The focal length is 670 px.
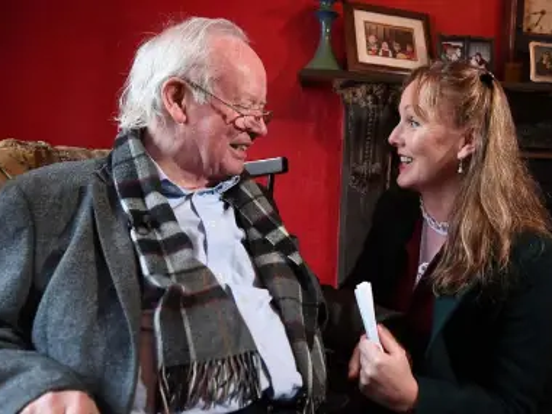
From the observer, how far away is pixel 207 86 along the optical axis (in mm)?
1209

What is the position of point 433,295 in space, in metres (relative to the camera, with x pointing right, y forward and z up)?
(0.34, 1.45, -0.19)

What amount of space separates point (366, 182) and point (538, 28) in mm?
904

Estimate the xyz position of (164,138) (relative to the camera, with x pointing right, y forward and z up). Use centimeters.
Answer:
(-21, 125, 13)

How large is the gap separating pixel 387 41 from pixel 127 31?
3.02ft

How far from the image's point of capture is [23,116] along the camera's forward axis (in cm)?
221

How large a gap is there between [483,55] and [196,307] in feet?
6.04

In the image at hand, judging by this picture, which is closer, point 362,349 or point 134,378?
point 134,378

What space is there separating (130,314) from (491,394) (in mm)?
750

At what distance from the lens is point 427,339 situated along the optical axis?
146 cm

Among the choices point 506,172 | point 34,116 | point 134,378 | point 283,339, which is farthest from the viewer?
point 34,116

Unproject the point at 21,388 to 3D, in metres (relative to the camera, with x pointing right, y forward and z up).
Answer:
(-0.35, 0.92, -0.25)

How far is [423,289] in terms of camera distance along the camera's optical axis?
4.92ft

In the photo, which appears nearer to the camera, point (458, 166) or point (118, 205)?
point (118, 205)

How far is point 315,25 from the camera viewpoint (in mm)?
2419

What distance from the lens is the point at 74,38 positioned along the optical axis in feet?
7.35

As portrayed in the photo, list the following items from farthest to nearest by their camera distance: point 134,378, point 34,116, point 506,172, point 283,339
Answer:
point 34,116, point 506,172, point 283,339, point 134,378

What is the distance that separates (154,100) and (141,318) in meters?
0.41

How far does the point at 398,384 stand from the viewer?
1.21 meters

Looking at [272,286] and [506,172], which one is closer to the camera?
[272,286]

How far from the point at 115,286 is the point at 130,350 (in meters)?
0.10

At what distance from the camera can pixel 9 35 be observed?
7.19ft

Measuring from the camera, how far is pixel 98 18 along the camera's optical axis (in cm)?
226
